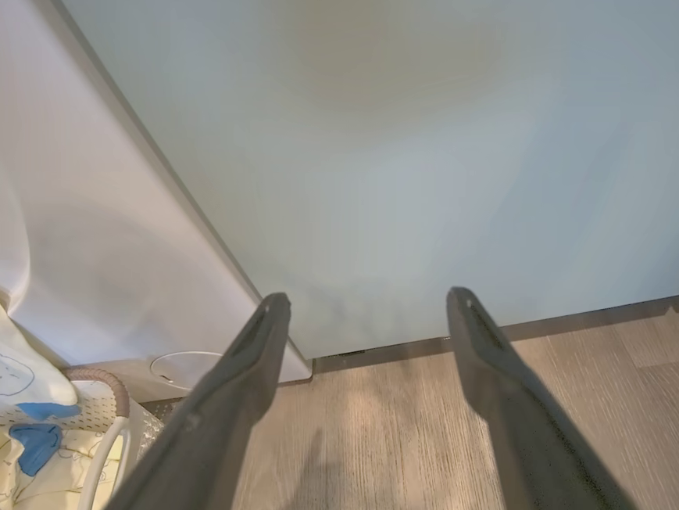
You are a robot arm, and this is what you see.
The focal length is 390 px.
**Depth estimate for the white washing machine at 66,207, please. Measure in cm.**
25 centimetres.

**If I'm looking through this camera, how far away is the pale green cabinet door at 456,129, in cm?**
22 centimetres.

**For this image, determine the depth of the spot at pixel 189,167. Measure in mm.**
231 millimetres.

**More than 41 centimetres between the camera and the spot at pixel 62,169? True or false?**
False.

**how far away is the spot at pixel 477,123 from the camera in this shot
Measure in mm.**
217 millimetres.

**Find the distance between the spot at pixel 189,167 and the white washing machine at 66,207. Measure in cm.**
9 centimetres.

